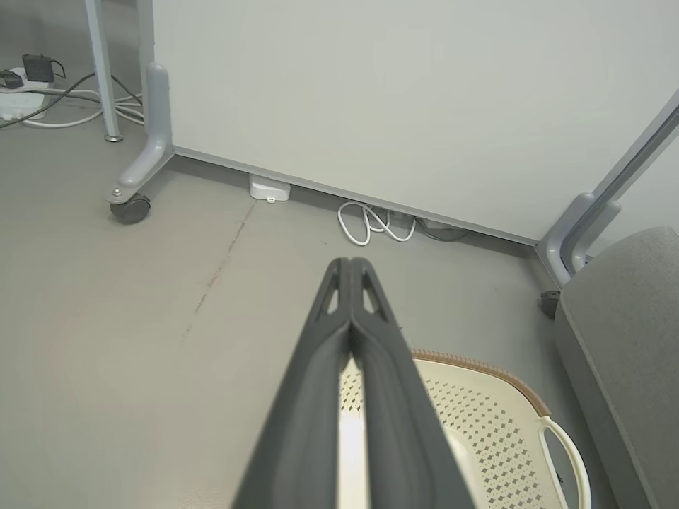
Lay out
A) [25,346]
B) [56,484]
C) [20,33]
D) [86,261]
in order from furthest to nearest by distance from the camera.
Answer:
[20,33] → [86,261] → [25,346] → [56,484]

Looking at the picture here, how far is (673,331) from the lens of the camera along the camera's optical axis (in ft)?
1.386

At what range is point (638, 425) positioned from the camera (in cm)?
43.4

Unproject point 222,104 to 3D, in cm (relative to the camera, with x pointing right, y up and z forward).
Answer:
(-23.3, 30.0, 69.1)

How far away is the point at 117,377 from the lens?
482 mm

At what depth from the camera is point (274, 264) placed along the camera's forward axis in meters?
0.695

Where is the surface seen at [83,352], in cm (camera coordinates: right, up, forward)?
(-35.5, -13.6, 49.3)

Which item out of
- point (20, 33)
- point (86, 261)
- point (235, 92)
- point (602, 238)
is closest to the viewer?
point (86, 261)

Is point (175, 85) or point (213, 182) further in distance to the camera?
point (213, 182)

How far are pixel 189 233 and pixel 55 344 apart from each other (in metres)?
0.283

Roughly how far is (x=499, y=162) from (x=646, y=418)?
1.691ft

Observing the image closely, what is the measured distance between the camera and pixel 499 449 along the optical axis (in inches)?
18.00

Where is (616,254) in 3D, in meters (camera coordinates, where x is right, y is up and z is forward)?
(0.472, -0.001, 0.553)

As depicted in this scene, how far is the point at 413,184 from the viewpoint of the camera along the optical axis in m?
0.777

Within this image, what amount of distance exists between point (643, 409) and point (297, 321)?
52.1cm

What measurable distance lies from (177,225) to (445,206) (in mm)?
590

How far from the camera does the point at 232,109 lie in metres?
0.695

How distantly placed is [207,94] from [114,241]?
1.080ft

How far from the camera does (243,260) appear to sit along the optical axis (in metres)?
0.681

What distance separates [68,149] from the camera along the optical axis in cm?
79.0

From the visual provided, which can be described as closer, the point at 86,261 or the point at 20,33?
the point at 86,261

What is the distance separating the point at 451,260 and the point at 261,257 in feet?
1.491

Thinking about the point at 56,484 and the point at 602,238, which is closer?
the point at 56,484
